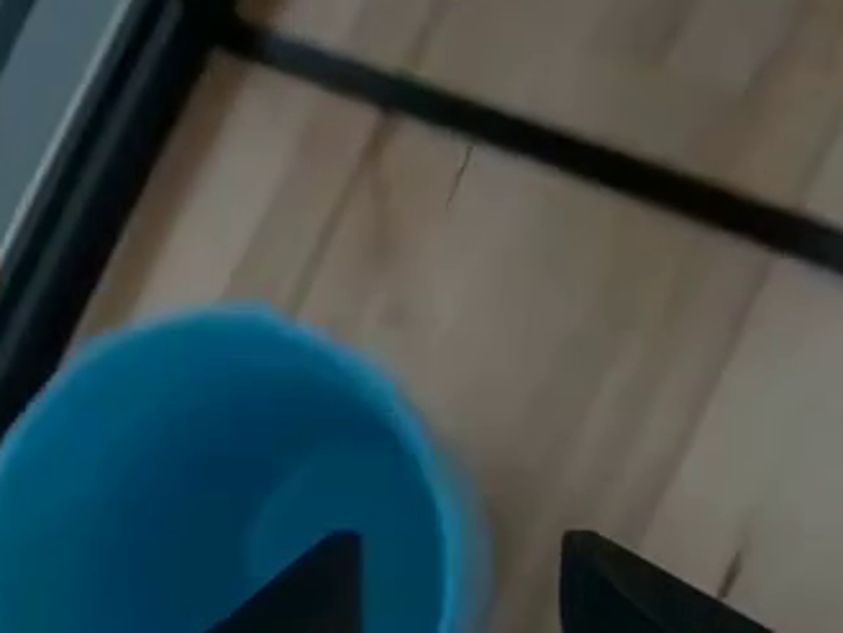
* **gripper lateral delta to the blue mug @ (203, 539):** left by 5.4 cm
* **the blue mug @ (203, 539) offset from the fingertips along pointing direction:** 7.0 cm
